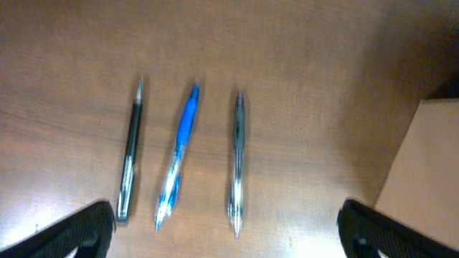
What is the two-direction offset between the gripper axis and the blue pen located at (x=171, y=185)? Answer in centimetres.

5.6 centimeters left, 7.3 centimeters down

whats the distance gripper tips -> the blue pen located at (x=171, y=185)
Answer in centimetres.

14.0 centimeters

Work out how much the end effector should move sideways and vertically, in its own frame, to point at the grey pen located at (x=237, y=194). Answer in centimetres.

0.7 centimeters right, 8.6 centimeters down

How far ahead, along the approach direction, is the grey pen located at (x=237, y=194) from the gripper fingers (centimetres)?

10.7 centimeters

